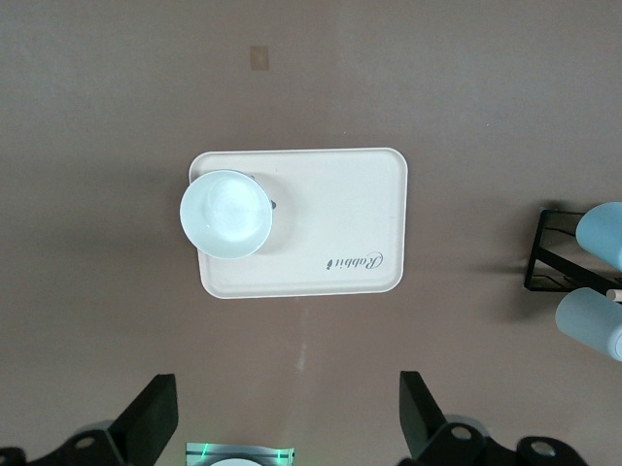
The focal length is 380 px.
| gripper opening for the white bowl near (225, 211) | 0.118 m |
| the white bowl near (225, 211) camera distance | 0.530 m |
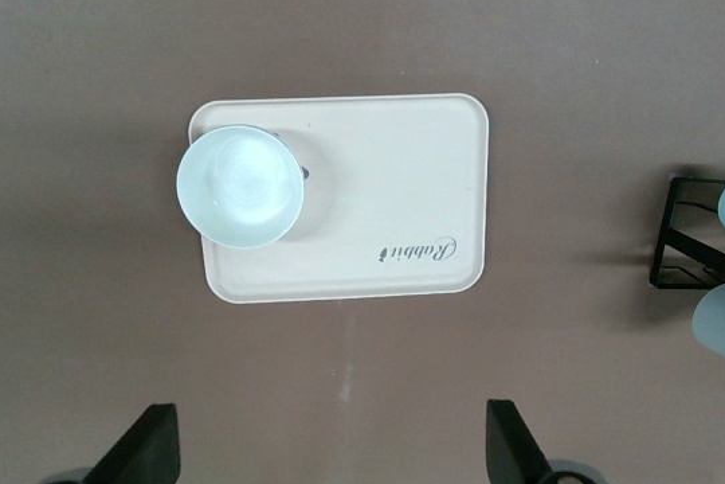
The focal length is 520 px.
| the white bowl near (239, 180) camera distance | 0.532 m |
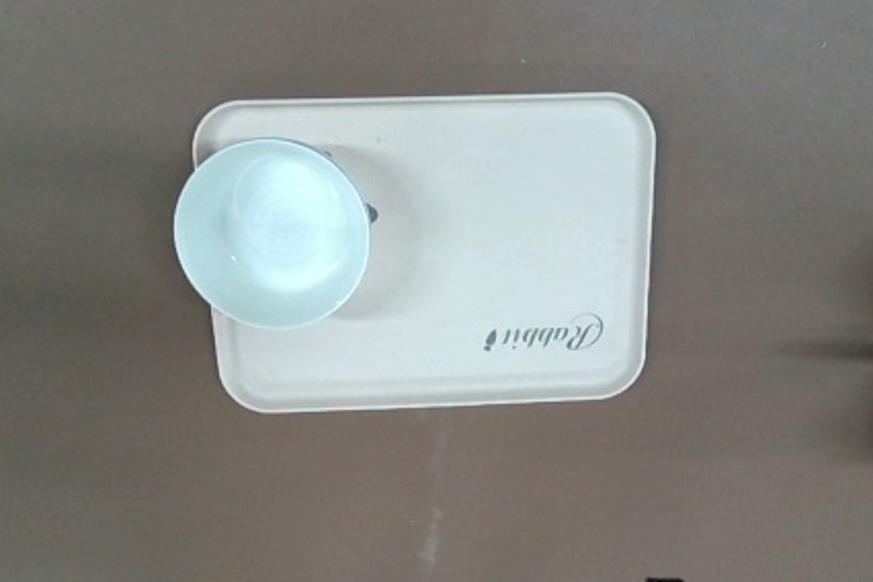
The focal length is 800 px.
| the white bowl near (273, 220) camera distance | 0.526 m |
